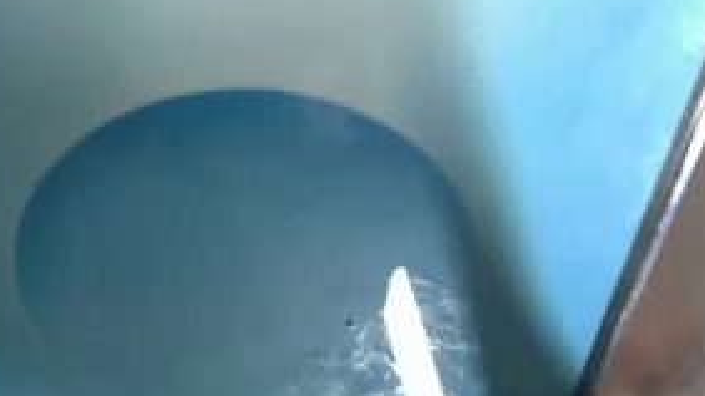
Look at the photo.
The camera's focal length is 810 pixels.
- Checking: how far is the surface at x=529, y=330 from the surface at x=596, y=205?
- 0.6 inches
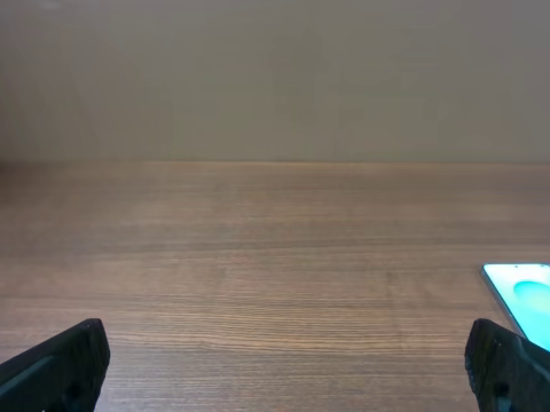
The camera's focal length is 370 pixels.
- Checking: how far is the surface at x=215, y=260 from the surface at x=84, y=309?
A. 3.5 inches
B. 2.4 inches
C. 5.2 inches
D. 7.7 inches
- C
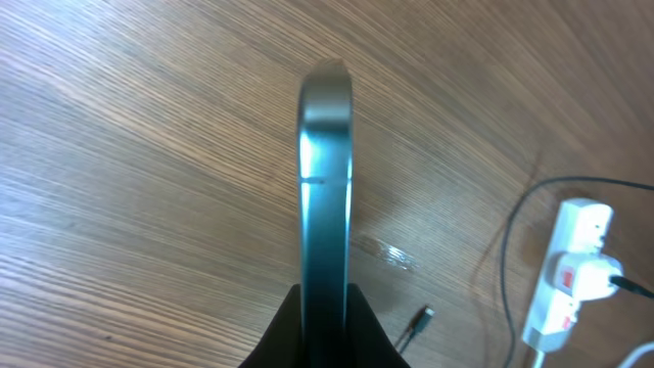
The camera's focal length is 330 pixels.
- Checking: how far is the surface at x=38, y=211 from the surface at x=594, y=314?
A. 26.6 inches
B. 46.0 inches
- A
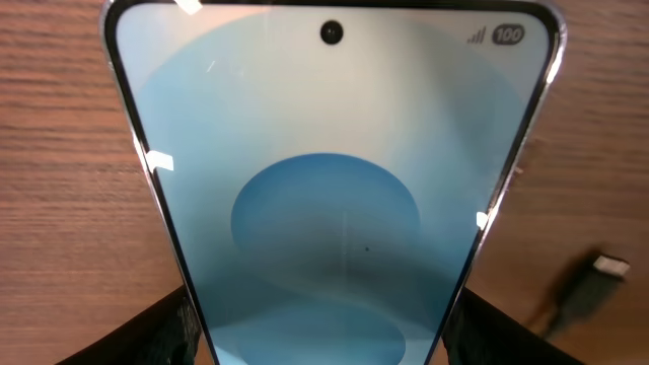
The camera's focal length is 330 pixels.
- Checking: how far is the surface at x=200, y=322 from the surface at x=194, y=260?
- 0.9 inches
